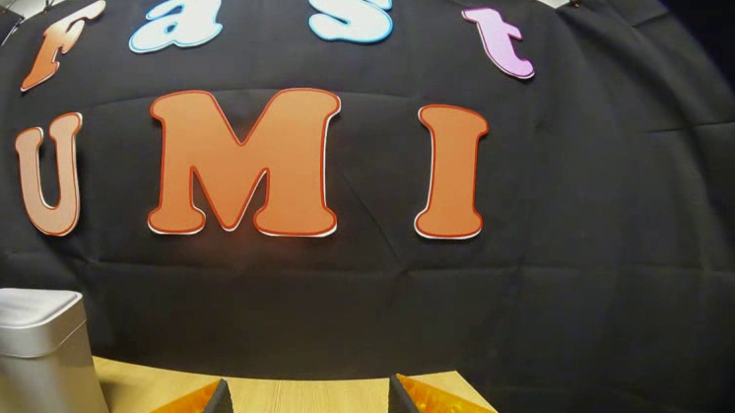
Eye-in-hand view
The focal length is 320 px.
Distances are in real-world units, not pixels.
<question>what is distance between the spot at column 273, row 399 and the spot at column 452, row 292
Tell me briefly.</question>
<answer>Roughly 45.3 cm.</answer>
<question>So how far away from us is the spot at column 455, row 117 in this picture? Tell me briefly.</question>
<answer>62.5 cm or so.</answer>
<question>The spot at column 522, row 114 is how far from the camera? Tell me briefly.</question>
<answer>About 68.2 cm from the camera.</answer>
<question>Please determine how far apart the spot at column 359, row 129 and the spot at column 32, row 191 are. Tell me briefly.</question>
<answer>Straight line: 74.1 cm.</answer>
